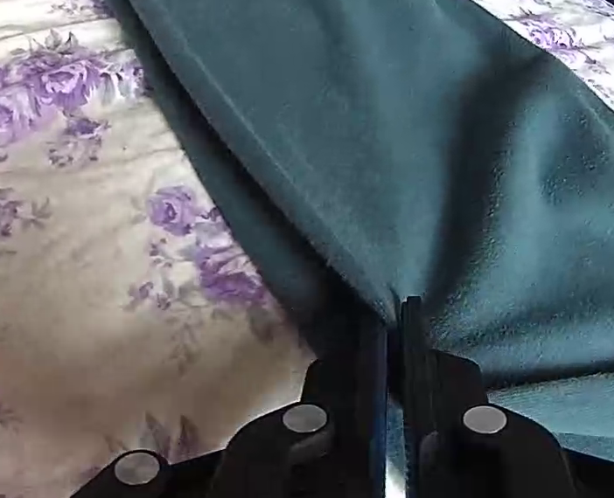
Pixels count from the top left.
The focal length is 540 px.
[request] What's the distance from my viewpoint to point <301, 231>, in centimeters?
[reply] 13.8
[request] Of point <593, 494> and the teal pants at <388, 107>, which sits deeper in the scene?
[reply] teal pants at <388, 107>
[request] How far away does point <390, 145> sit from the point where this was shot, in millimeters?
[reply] 167
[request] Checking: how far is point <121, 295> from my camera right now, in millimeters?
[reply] 119
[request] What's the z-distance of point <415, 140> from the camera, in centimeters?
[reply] 17.0
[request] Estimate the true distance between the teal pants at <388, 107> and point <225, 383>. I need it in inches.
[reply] 4.3
